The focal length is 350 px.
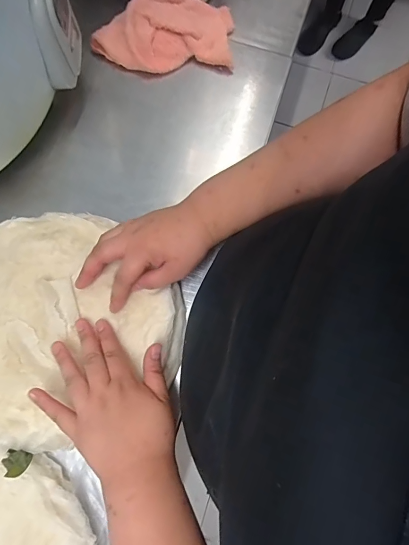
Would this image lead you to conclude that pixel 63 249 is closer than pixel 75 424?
No

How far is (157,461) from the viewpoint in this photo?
30.6cm

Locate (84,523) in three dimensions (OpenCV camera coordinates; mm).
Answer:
(-122, 256, 357)

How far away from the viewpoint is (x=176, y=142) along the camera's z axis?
0.467m

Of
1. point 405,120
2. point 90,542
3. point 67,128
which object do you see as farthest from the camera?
point 67,128

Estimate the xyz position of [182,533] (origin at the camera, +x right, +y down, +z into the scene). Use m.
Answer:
(-0.018, 0.207, 0.280)

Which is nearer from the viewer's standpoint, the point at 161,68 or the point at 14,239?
the point at 14,239

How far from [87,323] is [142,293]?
68mm

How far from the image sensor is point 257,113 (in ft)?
1.539

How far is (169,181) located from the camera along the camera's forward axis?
0.459 m

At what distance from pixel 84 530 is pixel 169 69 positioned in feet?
1.823

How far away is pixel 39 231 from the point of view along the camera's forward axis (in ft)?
1.328

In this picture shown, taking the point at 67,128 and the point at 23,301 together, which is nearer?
the point at 23,301

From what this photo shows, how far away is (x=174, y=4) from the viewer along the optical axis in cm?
46.3

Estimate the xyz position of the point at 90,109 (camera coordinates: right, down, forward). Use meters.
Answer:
(-0.155, -0.221, 0.467)

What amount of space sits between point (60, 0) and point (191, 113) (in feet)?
0.610

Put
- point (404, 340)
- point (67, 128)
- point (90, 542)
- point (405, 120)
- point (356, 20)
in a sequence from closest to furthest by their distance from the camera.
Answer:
point (404, 340), point (405, 120), point (90, 542), point (67, 128), point (356, 20)

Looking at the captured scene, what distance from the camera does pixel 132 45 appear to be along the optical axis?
17.95 inches

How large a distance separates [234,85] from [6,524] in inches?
22.83

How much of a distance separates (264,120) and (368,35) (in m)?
1.404

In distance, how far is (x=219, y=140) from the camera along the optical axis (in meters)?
0.465

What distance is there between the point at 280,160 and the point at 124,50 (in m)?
0.288

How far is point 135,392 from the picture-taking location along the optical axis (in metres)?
0.332
